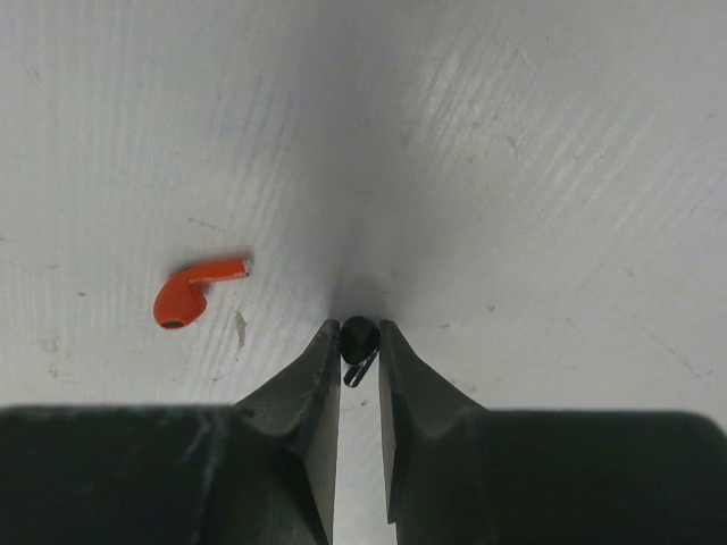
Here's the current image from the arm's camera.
<question>How far is the spot at pixel [665, 181] located from the spot at pixel [446, 275]? Give it in millimeters. Answer in JSON.</question>
<answer>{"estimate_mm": 69}</answer>
<question>How far is the spot at pixel [586, 298] located from the spot at pixel [444, 232]? Give it in millimeters. Answer in JSON.</question>
<answer>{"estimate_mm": 58}</answer>
<question>How far is the spot at pixel [642, 378] located from the spot at pixel [177, 114]? Give it in millimeters. Answer in JSON.</question>
<answer>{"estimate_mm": 188}</answer>
<question>Answer this for the image: the spot at pixel [586, 298] closer to the camera than the spot at pixel [665, 181]? Answer in JSON.</question>
<answer>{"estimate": false}</answer>
<question>Taking 90 mm as the threshold, is the spot at pixel [444, 232] beyond it from the camera? Answer in JSON.</question>
<answer>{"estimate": true}</answer>
<question>70 mm — is the spot at pixel [177, 114] closer than that to the camera? Answer in JSON.</question>
<answer>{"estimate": false}</answer>
<question>Which one is less deep in the scene, the spot at pixel [642, 378] or the spot at pixel [516, 112]? Answer in JSON.</question>
<answer>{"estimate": "spot at pixel [516, 112]"}</answer>
